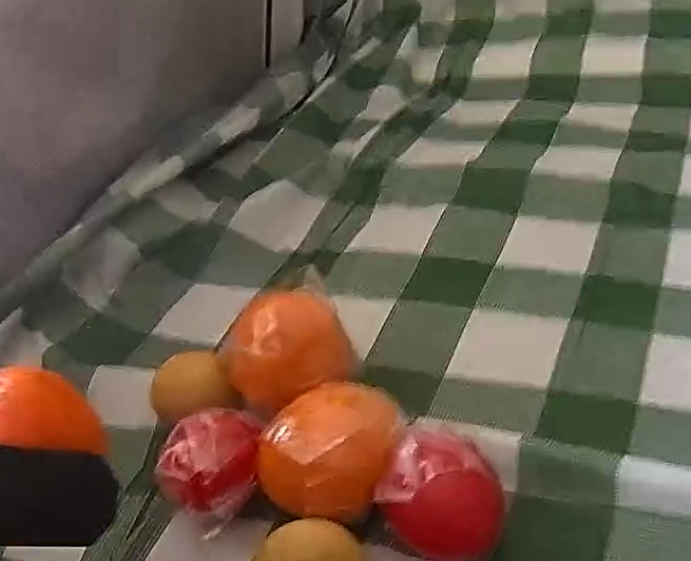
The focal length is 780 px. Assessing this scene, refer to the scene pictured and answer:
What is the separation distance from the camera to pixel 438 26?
479 millimetres

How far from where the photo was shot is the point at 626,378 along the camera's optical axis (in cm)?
23.2

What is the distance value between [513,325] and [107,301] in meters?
0.165

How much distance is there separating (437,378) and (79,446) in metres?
0.124

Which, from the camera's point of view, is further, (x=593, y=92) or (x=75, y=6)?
(x=593, y=92)

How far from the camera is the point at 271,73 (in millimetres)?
440

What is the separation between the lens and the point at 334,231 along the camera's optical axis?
13.10 inches

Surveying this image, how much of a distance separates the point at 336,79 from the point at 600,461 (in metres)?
0.309

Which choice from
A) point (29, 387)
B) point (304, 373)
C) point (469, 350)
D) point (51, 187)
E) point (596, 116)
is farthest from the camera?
point (596, 116)

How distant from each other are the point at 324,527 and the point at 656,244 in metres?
0.172

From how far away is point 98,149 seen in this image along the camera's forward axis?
0.343 m

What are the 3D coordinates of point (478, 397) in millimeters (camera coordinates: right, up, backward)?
(41, -36, -239)

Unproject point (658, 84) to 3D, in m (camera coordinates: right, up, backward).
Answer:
(0.158, 0.108, -0.384)

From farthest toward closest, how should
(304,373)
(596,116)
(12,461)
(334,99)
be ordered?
(334,99)
(596,116)
(304,373)
(12,461)

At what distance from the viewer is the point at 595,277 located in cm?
27.4

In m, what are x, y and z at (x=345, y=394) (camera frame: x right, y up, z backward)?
(0.000, -0.030, -0.208)

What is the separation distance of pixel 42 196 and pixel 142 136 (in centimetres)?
6.8

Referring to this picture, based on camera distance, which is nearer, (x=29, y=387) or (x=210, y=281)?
(x=29, y=387)

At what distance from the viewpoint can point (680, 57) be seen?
0.392m

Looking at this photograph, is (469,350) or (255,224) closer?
(469,350)

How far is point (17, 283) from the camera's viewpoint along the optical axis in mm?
303

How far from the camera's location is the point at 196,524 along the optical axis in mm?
220

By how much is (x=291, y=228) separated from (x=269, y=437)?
0.486 feet
